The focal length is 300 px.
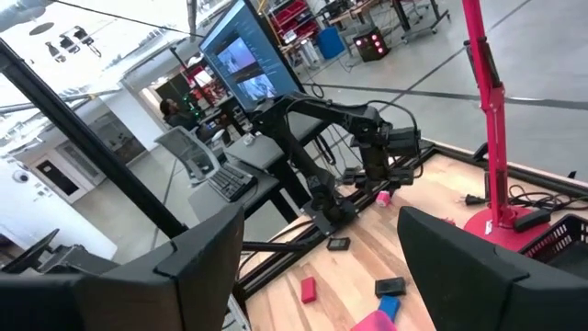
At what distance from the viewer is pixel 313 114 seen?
0.70 m

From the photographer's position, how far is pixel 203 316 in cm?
7.2

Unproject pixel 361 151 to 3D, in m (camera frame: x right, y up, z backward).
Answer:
(0.164, 0.039, -0.732)

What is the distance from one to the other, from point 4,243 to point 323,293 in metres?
4.29

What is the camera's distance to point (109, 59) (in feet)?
15.68

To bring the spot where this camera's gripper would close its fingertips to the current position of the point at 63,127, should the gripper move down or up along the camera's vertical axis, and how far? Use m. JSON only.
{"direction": "up", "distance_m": 0.100}

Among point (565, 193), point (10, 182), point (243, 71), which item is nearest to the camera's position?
point (565, 193)

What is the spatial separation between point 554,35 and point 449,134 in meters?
1.57

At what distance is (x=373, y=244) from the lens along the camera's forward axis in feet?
2.52

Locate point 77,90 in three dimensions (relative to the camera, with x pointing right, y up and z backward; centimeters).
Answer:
(-354.2, 124.7, -480.7)

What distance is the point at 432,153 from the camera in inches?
36.34

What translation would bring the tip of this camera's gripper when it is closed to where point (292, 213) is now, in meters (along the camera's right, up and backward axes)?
(-0.024, -0.264, -1.699)

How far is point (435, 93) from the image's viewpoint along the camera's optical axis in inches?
124.43

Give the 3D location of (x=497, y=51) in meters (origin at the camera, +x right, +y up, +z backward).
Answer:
(2.159, 1.226, -3.142)

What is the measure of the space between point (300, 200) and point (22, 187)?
13.903 ft

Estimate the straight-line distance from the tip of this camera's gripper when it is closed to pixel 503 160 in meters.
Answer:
0.54

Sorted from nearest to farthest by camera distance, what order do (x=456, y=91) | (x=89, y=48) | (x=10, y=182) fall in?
(x=456, y=91)
(x=10, y=182)
(x=89, y=48)

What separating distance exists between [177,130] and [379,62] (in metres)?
3.62

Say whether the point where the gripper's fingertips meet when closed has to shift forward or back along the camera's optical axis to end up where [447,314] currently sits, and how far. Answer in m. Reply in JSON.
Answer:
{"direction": "back", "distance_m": 0.032}

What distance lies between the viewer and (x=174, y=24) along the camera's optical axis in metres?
4.60

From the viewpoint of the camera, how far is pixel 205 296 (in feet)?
0.24

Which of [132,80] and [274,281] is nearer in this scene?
[274,281]

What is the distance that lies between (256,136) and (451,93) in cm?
235.8

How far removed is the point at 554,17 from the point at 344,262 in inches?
153.60

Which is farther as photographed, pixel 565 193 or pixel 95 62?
pixel 95 62

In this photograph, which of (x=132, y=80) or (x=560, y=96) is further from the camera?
(x=132, y=80)

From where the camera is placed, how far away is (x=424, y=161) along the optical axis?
0.92 m
